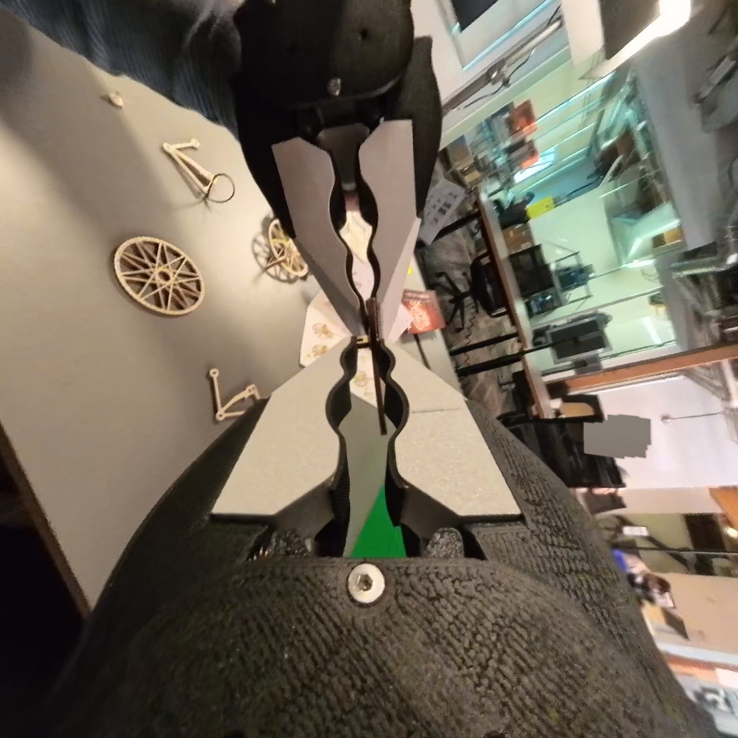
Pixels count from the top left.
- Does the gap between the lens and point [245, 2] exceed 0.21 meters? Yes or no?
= No.
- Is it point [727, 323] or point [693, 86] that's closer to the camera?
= point [693, 86]
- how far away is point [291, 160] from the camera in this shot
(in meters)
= 0.140
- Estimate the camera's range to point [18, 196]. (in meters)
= 0.197
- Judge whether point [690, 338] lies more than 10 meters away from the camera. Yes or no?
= No.
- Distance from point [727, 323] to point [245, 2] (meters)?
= 6.089
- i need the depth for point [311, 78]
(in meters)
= 0.132
